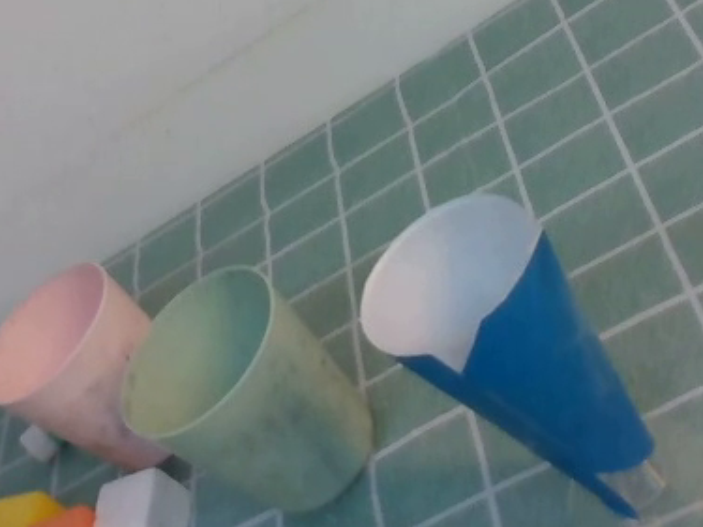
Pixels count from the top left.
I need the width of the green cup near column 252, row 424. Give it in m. I'd say 0.069 metres.
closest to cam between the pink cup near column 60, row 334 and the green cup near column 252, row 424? The green cup is in front.
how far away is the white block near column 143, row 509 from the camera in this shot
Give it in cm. Roughly 50.0 centimetres from the viewpoint.
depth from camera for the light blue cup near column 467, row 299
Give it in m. The light blue cup near column 467, row 299 sits about 0.352 metres away.
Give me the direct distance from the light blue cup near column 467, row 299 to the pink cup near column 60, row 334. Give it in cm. roughly 28.7 centimetres
